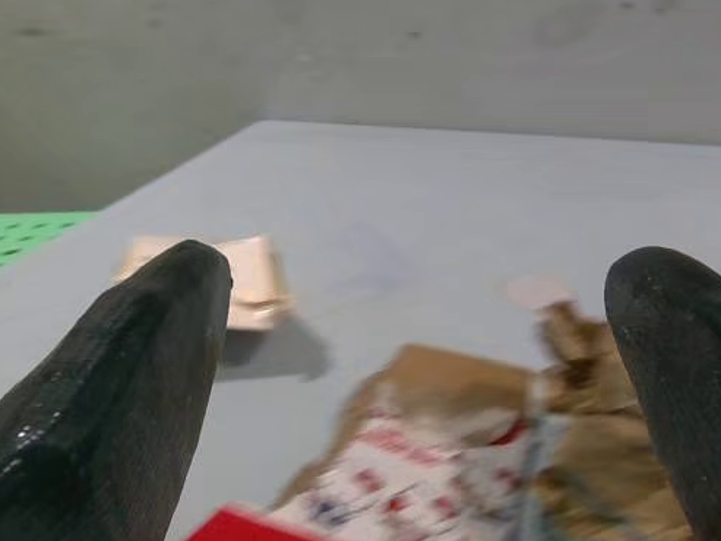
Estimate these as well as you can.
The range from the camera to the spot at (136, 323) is 70 mm.
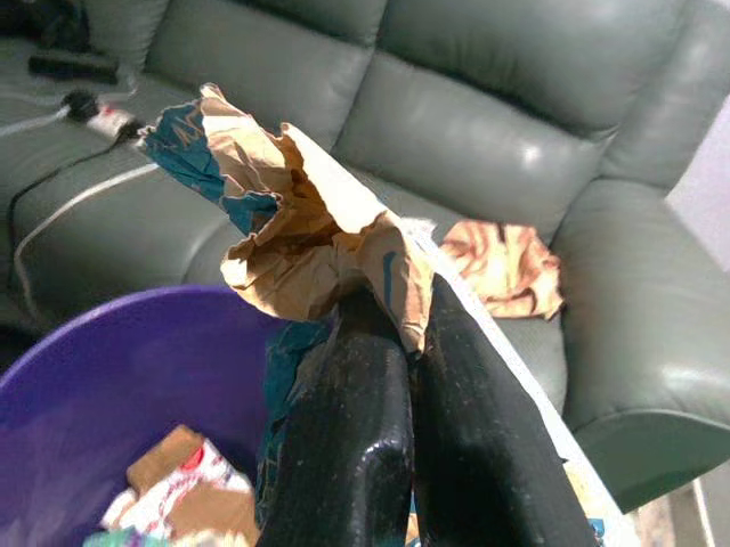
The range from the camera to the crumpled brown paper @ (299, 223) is 93 mm.
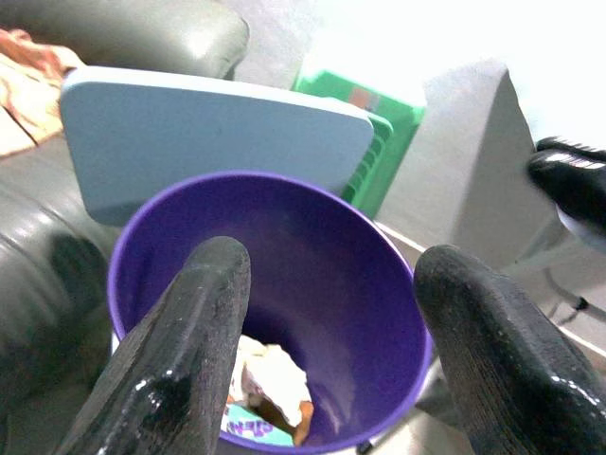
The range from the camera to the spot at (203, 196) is 398 mm.
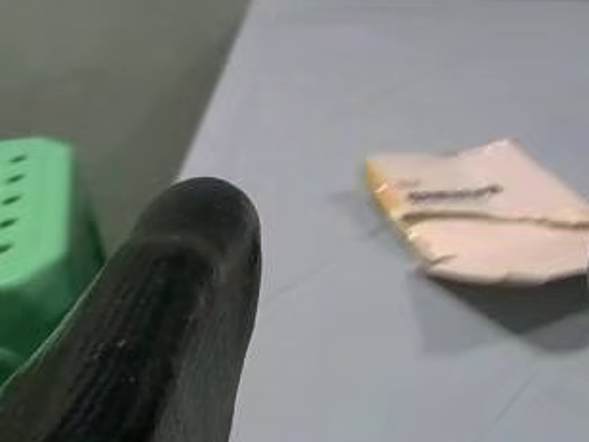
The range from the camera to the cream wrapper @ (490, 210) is 381 mm.
